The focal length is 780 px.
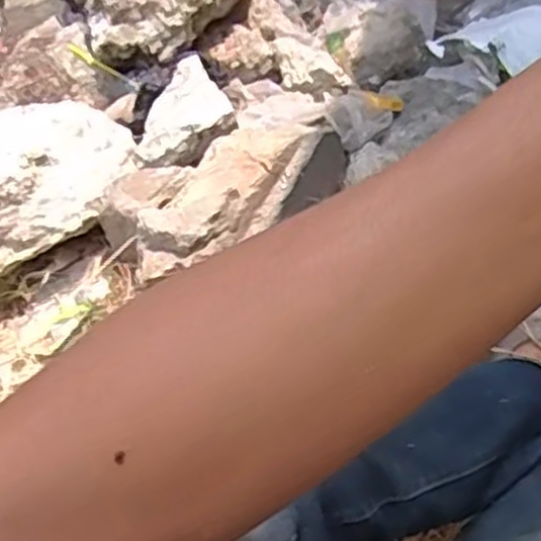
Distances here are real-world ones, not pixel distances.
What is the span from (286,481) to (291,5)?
59.06 inches

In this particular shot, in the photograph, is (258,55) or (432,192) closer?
(432,192)

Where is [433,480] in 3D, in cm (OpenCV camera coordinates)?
(13.7, 17.7, 63.4)

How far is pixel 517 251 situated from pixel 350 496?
1.330 ft

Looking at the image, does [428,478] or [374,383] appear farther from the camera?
[428,478]

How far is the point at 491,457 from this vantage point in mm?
672

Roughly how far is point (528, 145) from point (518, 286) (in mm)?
40

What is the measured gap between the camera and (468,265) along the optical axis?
211 mm

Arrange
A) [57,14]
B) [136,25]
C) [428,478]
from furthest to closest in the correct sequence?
[57,14] > [136,25] > [428,478]

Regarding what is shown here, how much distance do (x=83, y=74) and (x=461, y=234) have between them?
53.42 inches

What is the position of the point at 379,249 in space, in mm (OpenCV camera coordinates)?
(30, -6, 212)

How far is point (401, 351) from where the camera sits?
21.7 centimetres

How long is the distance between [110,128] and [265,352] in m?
1.168

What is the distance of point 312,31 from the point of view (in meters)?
1.579

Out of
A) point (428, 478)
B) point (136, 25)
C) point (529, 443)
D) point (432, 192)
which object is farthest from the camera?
point (136, 25)

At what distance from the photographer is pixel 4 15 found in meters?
1.709

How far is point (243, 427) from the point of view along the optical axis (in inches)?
8.68

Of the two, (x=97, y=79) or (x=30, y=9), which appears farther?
(x=30, y=9)

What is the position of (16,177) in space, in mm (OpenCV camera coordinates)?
(-359, -129, 1166)

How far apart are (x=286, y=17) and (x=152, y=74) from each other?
1.042 feet

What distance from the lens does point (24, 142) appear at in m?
1.225

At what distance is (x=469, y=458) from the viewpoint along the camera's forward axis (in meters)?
0.660

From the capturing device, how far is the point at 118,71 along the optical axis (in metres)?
1.463
